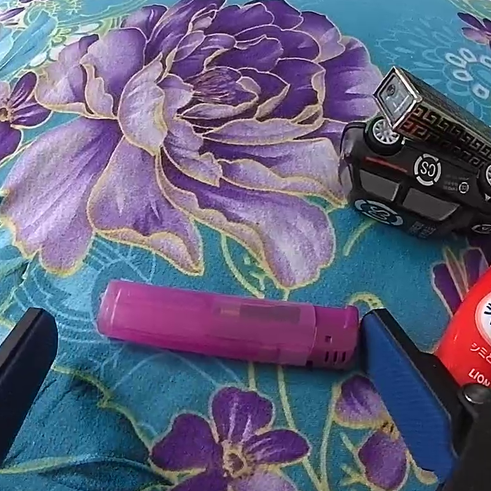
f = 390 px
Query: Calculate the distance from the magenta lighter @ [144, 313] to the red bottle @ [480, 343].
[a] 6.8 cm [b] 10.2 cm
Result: b
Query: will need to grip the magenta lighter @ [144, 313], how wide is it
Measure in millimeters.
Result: 18 mm.
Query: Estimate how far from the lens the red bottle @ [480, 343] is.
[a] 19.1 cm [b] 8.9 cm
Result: b
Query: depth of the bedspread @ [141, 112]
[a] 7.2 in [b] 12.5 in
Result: a
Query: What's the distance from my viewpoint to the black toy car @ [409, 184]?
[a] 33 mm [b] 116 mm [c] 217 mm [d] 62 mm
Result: b
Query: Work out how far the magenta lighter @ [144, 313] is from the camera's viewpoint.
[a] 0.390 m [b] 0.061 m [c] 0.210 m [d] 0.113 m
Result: d
